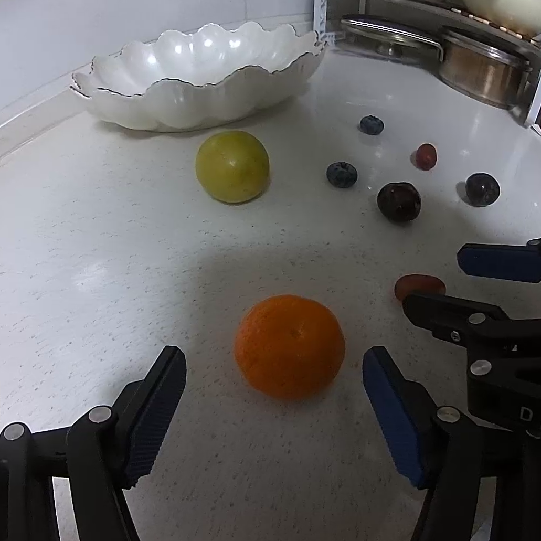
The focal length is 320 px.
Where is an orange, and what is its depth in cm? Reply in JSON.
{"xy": [288, 343], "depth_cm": 11.9}
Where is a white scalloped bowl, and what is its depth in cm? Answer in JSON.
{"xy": [130, 83], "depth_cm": 34.5}
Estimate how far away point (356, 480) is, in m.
0.11
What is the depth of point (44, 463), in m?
0.06
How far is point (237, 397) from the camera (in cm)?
13.9
